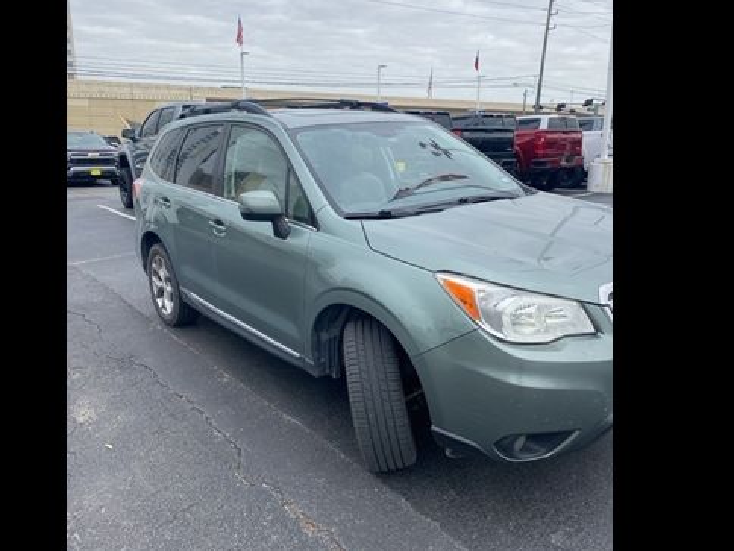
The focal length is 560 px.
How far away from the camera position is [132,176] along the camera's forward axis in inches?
435

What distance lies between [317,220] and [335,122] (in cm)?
95

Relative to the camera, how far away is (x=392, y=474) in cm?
277

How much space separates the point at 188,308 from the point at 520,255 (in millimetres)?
3007

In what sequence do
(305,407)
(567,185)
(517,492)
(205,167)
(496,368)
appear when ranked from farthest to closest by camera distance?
(567,185), (205,167), (305,407), (517,492), (496,368)

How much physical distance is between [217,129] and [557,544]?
3.29 meters

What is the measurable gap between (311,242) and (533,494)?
1614mm

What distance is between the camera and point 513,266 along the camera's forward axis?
2.38m

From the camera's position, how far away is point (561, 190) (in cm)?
1405

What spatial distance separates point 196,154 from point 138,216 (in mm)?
1070

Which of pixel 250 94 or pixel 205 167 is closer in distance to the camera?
pixel 205 167

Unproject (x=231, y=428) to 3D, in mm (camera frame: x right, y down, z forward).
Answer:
(-773, 871, 3165)

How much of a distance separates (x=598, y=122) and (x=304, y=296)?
17931 mm

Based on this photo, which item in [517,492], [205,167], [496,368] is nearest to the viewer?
[496,368]

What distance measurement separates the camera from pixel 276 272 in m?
3.15

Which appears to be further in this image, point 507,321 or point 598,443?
point 598,443

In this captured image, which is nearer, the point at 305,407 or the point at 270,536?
the point at 270,536

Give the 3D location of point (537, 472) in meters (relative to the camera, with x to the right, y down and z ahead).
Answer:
(0.84, 0.97, 2.80)

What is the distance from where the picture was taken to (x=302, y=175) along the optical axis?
311cm

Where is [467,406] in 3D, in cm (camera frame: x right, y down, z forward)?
(40, 52, 225)

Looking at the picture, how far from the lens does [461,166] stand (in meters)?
3.72

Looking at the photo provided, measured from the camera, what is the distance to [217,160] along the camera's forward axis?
12.8 feet

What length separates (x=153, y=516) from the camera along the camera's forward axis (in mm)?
2451
